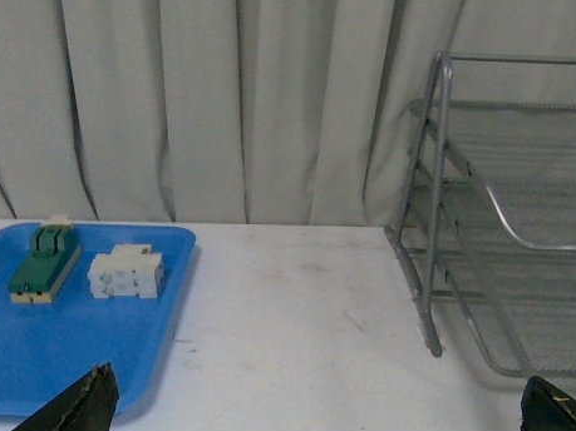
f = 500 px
**Moving the rack @ <436, 209> away from the photo's centre by pulling: which side is the puller on, right or left?**
Right.

**If the camera pans left, will the rack @ <436, 209> drift toward the middle of the frame?**
No.

